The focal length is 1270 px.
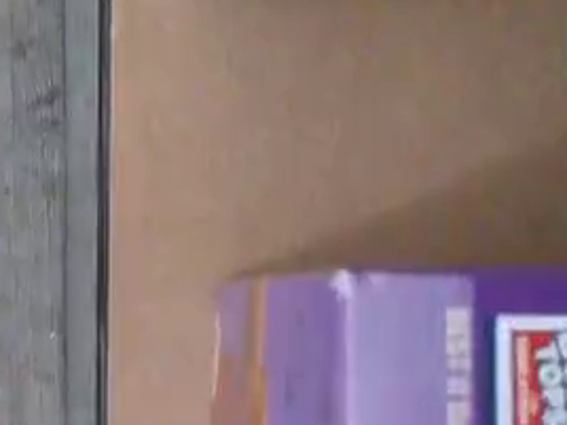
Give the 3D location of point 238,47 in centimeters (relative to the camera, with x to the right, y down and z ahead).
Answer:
(-1.2, -4.2, 32.7)

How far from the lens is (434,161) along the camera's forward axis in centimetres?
33.0

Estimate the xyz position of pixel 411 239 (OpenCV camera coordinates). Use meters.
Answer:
(0.033, 0.007, 0.328)

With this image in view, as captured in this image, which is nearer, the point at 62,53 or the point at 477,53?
the point at 477,53

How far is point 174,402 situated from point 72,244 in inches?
3.38

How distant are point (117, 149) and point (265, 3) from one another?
0.052 m

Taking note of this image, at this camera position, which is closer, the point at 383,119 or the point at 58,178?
the point at 383,119

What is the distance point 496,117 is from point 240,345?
12.6cm

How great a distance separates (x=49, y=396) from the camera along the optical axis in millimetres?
383

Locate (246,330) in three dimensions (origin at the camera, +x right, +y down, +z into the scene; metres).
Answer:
(-0.006, 0.020, 0.220)

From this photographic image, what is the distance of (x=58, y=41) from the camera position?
390mm

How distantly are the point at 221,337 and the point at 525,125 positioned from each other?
104 mm

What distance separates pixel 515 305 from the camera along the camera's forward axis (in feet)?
0.407

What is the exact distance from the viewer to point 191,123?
324 millimetres

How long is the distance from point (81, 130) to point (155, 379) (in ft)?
0.332

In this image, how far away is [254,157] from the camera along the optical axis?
325 mm

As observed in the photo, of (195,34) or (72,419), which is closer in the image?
(195,34)

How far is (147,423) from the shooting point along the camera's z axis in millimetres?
319

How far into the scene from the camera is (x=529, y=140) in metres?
0.333

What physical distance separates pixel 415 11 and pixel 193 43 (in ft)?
0.186

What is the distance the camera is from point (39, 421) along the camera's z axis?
0.382 metres
